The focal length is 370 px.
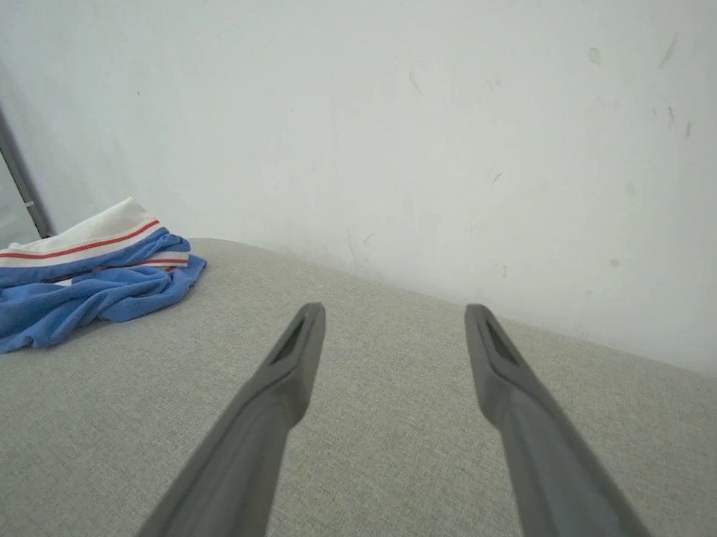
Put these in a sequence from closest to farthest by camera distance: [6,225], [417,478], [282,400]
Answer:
[282,400] < [417,478] < [6,225]

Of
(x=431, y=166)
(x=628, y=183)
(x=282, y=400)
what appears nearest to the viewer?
(x=282, y=400)

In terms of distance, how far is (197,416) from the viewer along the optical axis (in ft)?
0.894

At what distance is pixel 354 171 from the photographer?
55.4 cm

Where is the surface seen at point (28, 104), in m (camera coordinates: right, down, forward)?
(-1.003, -0.500, 1.169)

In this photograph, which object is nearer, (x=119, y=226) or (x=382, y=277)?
(x=119, y=226)

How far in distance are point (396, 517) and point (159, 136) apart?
0.867 m

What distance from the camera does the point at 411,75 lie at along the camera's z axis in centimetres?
44.1

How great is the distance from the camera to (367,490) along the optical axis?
21.5 centimetres

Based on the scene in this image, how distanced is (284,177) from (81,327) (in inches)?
14.65

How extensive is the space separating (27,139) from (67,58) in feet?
1.987

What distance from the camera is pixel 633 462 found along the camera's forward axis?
0.713 feet

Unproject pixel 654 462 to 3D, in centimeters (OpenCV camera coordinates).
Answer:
(19.2, 12.7, 21.7)

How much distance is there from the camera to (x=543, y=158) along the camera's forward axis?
390 millimetres

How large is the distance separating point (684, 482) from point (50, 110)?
1.508 m

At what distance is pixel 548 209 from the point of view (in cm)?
41.0

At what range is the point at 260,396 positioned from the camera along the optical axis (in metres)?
0.079

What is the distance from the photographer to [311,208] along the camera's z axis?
64.3 centimetres

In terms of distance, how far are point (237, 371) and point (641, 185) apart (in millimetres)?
423

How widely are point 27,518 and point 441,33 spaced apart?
531mm

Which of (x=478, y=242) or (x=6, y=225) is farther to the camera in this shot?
(x=6, y=225)

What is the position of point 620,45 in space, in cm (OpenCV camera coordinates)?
(24.0, -20.6, 30.9)

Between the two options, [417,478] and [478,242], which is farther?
[478,242]
